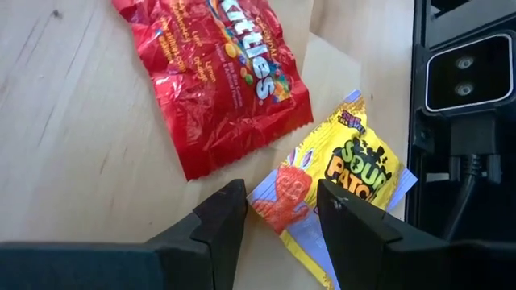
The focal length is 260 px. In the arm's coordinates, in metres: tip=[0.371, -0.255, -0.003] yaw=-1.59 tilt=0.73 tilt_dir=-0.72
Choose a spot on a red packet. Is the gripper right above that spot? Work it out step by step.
Red packet: at (218, 56)
Going straight down, the gripper lands at: (279, 192)
Gap right in the picture ≈ -0.032 m
Gap up in the picture ≈ 0.051 m
Picture right, in the arm's axes = (cos(yaw), sin(yaw)) = (cos(-1.59), sin(-1.59)) = (-0.019, -1.000)
Picture up, in the arm's axes = (-sin(yaw), cos(yaw)) = (1.000, -0.019)
Move = gap right × picture right + gap up × picture up = -0.032 × (-0.019, -1.000) + 0.051 × (1.000, -0.019) = (0.052, 0.031) m
New position = tip + move = (0.371, -0.255) + (0.052, 0.031) = (0.423, -0.224) m
Length of the move = √(0.052² + 0.031²) = 0.061 m
Lined up (within 0.02 m)? 0.061 ≥ 0.02, so no
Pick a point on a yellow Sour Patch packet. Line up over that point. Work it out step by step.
Yellow Sour Patch packet: at (343, 155)
Going straight down, the gripper lands at: (279, 192)
Gap right in the picture ≈ 0.034 m
Gap up in the picture ≈ 0.018 m
Picture right, in the arm's axes = (cos(yaw), sin(yaw)) = (cos(-1.59), sin(-1.59)) = (-0.019, -1.000)
Picture up, in the arm's axes = (-sin(yaw), cos(yaw)) = (1.000, -0.019)
Move = gap right × picture right + gap up × picture up = 0.034 × (-0.019, -1.000) + 0.018 × (1.000, -0.019) = (0.017, -0.034) m
New position = tip + move = (0.371, -0.255) + (0.017, -0.034) = (0.388, -0.289) m
Length of the move = √(0.017² + (-0.034)²) = 0.038 m
Already lined up (within 0.02 m)? 0.038 ≥ 0.02, so no
